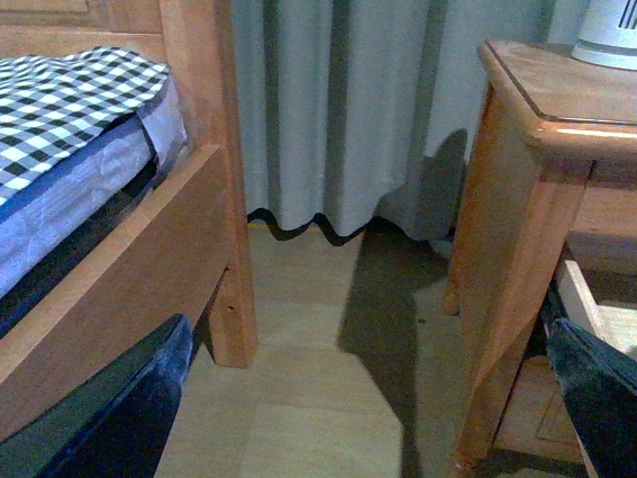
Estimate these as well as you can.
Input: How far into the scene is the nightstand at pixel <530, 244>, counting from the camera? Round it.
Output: Approximately 39 cm
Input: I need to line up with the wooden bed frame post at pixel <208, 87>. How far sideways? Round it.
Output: Left 14 cm
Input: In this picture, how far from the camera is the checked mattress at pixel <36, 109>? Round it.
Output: Approximately 33 cm
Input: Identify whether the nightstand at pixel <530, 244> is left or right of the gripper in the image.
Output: Right
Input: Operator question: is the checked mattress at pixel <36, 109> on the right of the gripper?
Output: No
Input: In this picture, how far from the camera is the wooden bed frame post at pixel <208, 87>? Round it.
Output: Approximately 48 cm
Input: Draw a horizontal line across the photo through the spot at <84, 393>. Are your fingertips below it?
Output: No
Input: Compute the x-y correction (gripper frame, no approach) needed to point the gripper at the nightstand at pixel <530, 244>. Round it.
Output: Right 17 cm and down 13 cm
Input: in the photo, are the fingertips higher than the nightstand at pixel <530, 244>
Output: No
